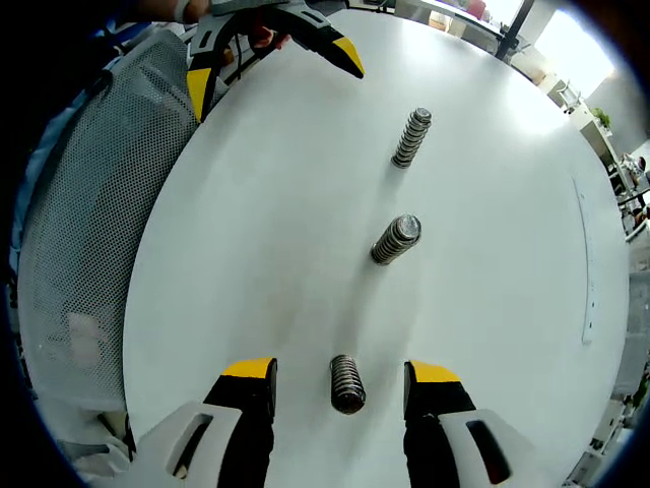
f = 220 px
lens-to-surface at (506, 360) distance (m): 0.132
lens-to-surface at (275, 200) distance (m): 0.155
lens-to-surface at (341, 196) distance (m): 0.157
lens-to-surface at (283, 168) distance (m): 0.161
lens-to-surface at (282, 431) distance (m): 0.120
